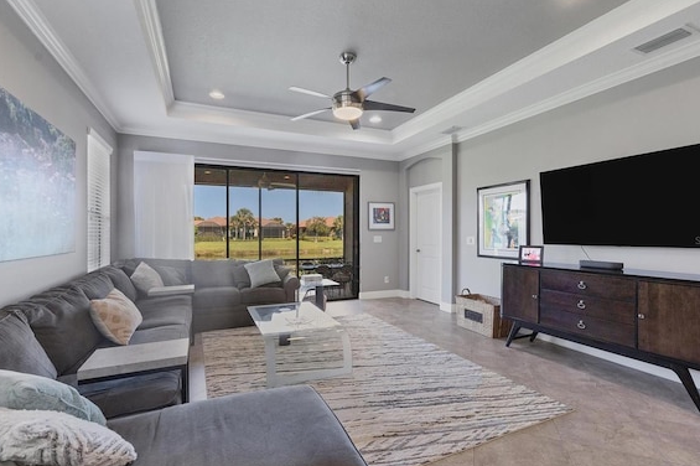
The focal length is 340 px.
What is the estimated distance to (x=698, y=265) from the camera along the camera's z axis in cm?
281

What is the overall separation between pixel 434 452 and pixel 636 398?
184 cm

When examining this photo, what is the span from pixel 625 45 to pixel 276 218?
495cm

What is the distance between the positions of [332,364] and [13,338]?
86.3 inches

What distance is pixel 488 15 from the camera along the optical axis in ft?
9.04

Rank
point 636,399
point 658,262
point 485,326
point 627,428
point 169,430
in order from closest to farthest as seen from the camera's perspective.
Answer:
point 169,430
point 627,428
point 636,399
point 658,262
point 485,326

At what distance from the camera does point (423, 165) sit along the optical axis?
6.31 meters

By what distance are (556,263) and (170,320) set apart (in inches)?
159

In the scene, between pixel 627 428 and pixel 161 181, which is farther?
pixel 161 181

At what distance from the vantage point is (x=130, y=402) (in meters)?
1.74

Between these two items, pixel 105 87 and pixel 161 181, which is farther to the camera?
pixel 161 181

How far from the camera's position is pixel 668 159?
2.91 meters

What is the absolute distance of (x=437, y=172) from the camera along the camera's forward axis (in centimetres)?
590

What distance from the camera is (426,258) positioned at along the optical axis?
6.27 metres

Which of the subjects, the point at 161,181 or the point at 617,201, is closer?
the point at 617,201

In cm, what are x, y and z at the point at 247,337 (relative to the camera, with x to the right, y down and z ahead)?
(-122, 125, 396)

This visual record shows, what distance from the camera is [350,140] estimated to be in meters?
5.61

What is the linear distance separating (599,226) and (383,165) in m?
3.95

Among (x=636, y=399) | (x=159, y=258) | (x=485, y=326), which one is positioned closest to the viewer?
(x=636, y=399)

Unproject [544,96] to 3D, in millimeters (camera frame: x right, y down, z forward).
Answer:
(2137, -1502, 3810)

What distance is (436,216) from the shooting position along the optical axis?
19.8 feet

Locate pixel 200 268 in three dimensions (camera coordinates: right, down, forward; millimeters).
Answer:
(-2189, 519, 4877)

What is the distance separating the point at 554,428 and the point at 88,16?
4.14m
